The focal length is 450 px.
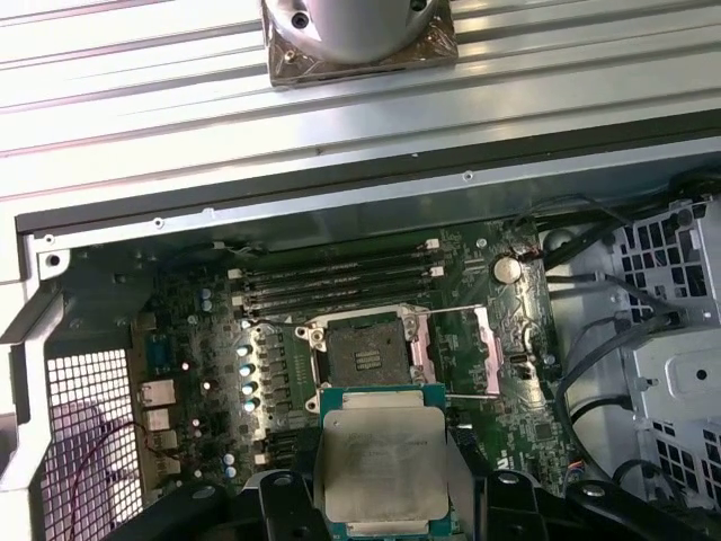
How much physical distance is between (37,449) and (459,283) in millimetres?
272

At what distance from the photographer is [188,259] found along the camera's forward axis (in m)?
0.321

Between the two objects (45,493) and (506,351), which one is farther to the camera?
(506,351)

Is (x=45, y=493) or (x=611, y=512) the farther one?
(x=45, y=493)

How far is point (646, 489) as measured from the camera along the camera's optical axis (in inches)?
13.40

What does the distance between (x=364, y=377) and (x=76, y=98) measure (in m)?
0.335

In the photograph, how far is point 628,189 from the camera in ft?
1.032

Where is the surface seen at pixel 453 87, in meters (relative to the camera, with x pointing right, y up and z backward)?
(0.080, 0.158, -0.374)

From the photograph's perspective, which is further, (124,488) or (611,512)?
(124,488)

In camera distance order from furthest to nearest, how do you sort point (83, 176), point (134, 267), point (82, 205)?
point (83, 176), point (134, 267), point (82, 205)

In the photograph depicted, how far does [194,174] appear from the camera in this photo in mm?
371

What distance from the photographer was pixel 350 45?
13.73 inches

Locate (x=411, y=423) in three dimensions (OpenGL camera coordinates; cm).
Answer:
(1.9, -5.3, -16.1)

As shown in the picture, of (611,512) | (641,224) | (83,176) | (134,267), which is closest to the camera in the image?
(611,512)

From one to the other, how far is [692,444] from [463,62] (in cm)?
33.2

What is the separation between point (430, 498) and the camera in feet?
0.516

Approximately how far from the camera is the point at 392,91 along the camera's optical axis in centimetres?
37.5

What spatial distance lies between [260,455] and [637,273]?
0.995 ft

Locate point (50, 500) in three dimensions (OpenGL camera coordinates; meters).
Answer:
(-0.151, -0.111, -0.217)

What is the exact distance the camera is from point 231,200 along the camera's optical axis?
7.79 inches

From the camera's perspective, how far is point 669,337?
25.4 cm

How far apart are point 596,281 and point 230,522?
337 millimetres

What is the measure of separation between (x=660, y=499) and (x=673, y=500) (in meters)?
0.013
